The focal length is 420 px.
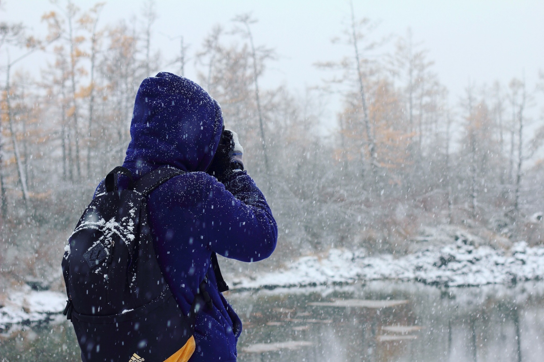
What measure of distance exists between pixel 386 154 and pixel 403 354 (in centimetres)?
1548

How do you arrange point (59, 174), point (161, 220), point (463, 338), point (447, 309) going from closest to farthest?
point (161, 220) → point (463, 338) → point (447, 309) → point (59, 174)

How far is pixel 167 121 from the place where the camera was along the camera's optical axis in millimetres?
1371

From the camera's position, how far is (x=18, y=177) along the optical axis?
16953 millimetres

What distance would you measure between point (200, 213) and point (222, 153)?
0.32 meters

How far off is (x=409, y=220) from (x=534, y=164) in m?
11.0

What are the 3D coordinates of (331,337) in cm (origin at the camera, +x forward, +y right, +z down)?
(769, 109, 287)

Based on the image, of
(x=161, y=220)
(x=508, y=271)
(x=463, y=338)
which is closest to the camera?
(x=161, y=220)

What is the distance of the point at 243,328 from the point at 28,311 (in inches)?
206

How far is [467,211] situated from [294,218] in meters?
8.01

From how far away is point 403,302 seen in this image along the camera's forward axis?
10344 mm

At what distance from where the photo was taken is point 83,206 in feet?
47.0

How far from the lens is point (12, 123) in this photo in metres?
16.1

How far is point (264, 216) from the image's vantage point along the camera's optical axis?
4.51ft

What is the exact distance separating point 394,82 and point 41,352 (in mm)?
27587

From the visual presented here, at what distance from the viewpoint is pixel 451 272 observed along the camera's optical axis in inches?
537

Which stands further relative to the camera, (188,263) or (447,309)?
(447,309)

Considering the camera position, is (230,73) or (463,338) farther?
(230,73)

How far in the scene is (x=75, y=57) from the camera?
20.4m

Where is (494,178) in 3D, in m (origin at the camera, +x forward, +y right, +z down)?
(23.23, 12.36, -0.12)

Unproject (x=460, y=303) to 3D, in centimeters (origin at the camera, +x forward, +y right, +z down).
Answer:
(1036, 466, 303)

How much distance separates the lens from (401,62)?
26750 mm

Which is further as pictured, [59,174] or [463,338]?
[59,174]
